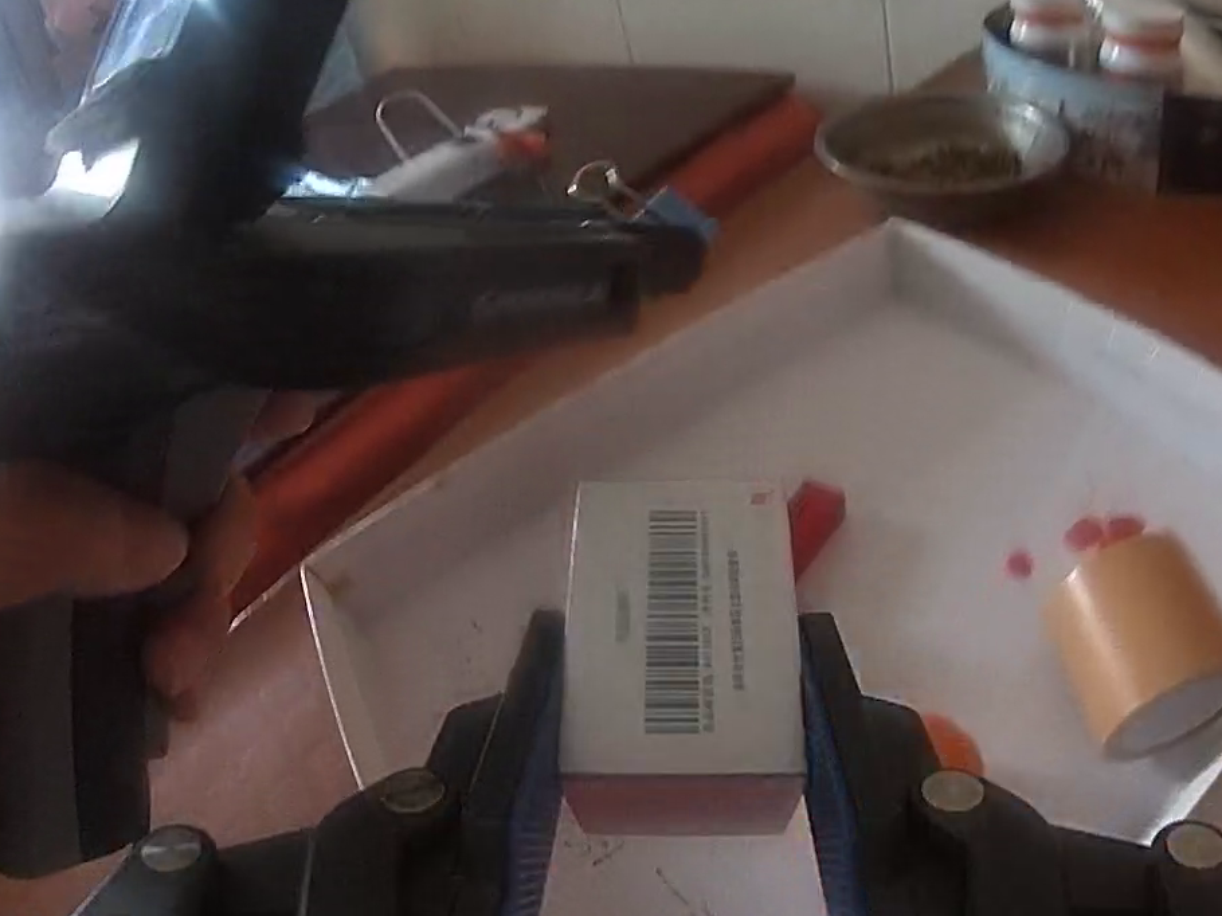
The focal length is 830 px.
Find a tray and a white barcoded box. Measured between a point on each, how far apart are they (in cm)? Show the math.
Tray: at (1134, 349), depth ≈ 29.0 cm
White barcoded box: at (684, 625), depth ≈ 11.1 cm
Gap in the image plane ≈ 18.5 cm
Depth gap = 29.0 - 11.1 = 17.9 cm
Total distance = sqrt(gap in the image plane^2 + depth gap^2) = sqrt(18.5^2 + 17.9^2) = 25.7 cm
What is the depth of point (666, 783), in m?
0.098
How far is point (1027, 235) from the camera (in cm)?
42.0
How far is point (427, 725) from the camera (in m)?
0.264
